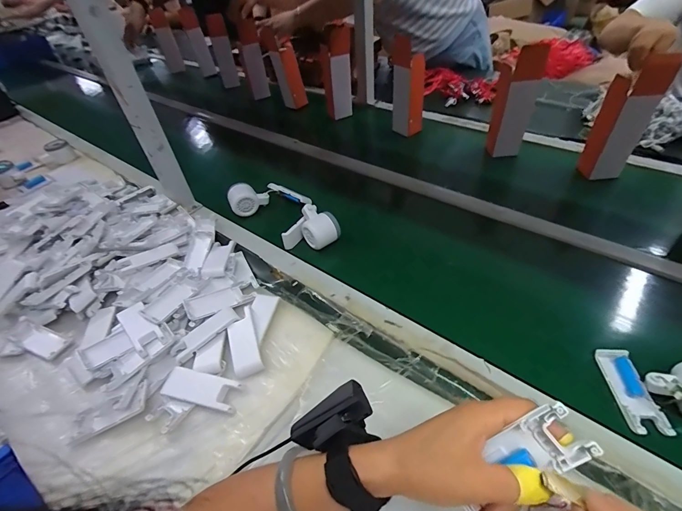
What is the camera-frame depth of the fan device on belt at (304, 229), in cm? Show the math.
Edge pixels: (238, 182), (328, 245)
Physical size parallel to the image plane ≈ 22.2 cm
Size in the image = √((328 − 238)² + (245 − 182)²) = 110 px
Focal length ≈ 350 px
Depth = focal length × physical size / size in the image = 350 × 22.2 / 110 = 70.6 cm
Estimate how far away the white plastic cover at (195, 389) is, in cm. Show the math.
Edge pixels: (160, 390), (233, 409)
Physical size parallel to the image plane ≈ 9.8 cm
Size in the image = √((233 − 160)² + (409 − 390)²) = 75 px
Depth = focal length × physical size / size in the image = 350 × 9.8 / 75 = 45.7 cm
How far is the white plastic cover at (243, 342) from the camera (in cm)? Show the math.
Edge pixels: (244, 308), (258, 372)
Physical size parallel to the image plane ≈ 9.4 cm
Size in the image = √((258 − 244)² + (372 − 308)²) = 66 px
Depth = focal length × physical size / size in the image = 350 × 9.4 / 66 = 49.8 cm
